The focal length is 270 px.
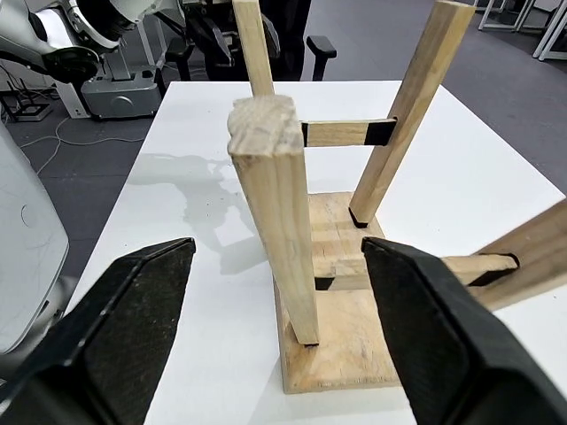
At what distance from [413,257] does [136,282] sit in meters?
0.070

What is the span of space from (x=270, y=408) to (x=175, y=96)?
0.660 m

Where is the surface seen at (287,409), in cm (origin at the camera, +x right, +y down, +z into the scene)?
(0.6, 14.6, 21.9)

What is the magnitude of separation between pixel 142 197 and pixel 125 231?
62 mm

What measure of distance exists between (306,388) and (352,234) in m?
0.186

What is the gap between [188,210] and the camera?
38.4cm

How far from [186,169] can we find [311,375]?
1.183ft

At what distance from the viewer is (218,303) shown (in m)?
0.288

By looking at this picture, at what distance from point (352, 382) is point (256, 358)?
0.085 meters

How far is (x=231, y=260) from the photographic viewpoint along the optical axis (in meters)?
0.330

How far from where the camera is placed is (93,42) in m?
0.357

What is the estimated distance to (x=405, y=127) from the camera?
22.7cm

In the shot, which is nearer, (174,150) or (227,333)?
(227,333)

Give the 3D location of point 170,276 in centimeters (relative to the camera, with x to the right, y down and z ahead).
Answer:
(-3.4, 1.5, 8.4)

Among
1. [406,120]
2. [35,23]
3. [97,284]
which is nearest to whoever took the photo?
[97,284]

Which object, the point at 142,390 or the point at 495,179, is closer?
the point at 142,390

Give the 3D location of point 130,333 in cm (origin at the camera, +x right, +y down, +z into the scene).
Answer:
(-3.6, 2.5, 6.5)

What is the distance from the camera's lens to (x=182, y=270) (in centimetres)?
9.2

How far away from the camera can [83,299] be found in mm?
61

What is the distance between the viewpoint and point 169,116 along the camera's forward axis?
0.563 metres

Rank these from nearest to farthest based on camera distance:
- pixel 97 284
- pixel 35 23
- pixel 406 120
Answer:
1. pixel 97 284
2. pixel 406 120
3. pixel 35 23

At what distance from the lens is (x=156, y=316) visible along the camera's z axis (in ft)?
0.246

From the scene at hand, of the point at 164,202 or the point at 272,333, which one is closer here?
the point at 272,333
